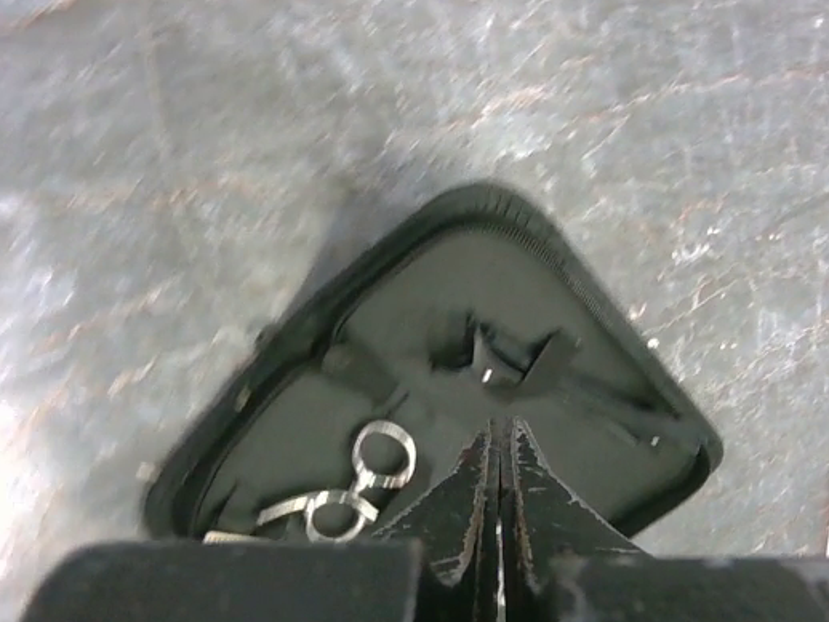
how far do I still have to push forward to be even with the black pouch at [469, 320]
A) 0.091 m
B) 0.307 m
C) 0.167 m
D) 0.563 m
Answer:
A
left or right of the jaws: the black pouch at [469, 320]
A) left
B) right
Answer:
A
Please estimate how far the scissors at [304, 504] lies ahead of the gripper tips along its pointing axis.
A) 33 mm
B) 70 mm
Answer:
A
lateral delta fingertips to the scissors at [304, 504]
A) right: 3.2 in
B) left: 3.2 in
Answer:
B
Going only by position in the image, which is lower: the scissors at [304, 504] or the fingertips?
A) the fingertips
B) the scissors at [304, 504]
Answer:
B
